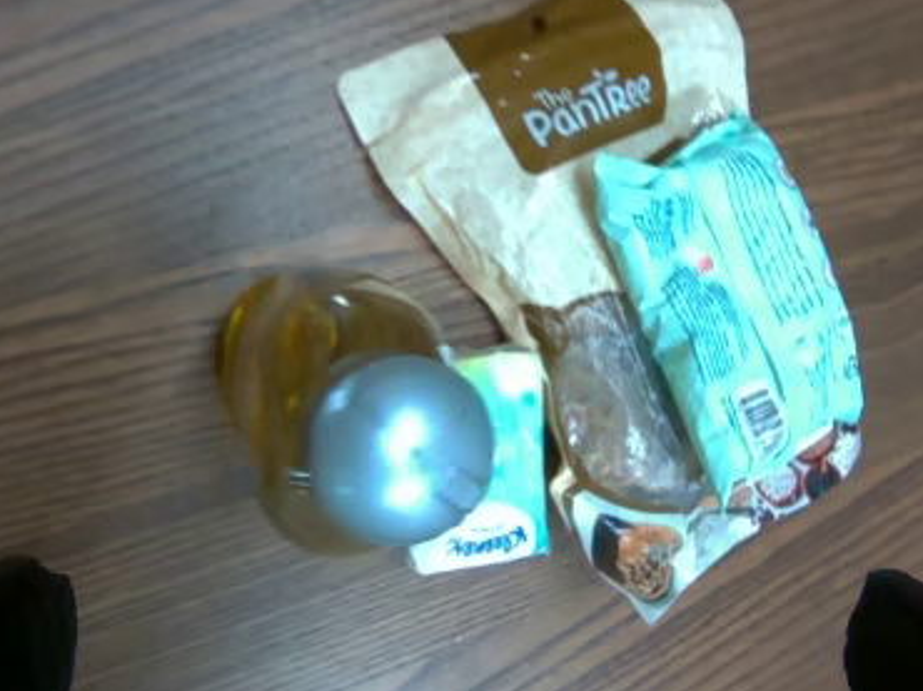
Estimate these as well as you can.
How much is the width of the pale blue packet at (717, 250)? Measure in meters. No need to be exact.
About 0.07 meters
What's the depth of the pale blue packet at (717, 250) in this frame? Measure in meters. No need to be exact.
About 0.28 meters
